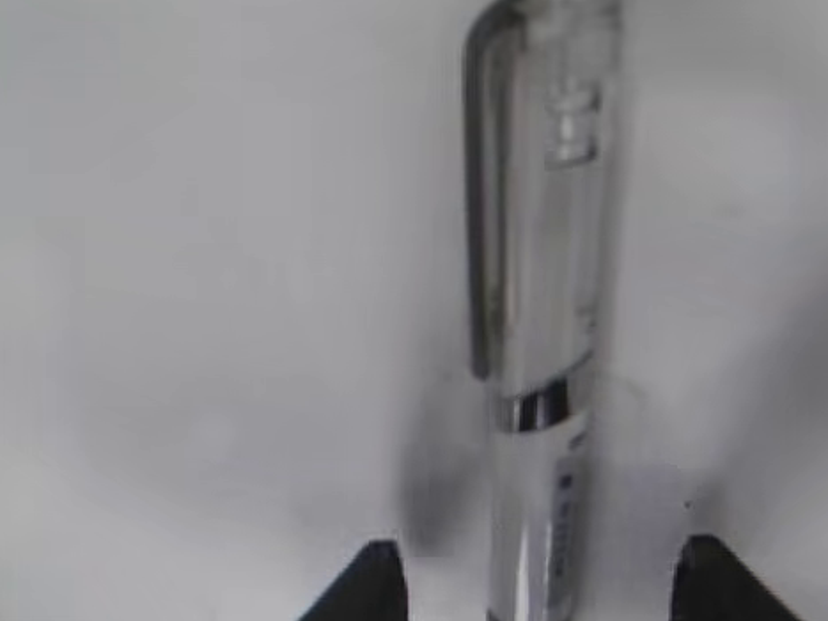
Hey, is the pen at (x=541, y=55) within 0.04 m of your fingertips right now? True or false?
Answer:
false
